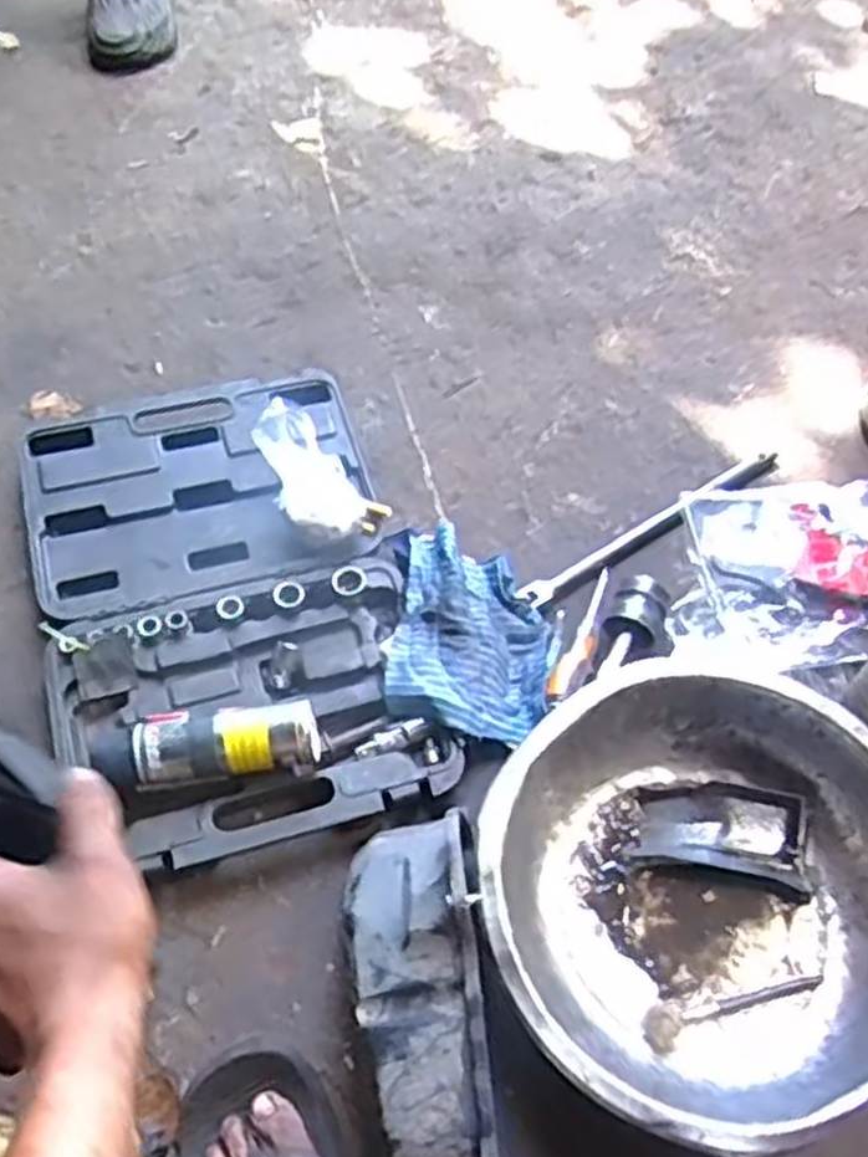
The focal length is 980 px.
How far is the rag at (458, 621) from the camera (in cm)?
88.3
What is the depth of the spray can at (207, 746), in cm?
80.1
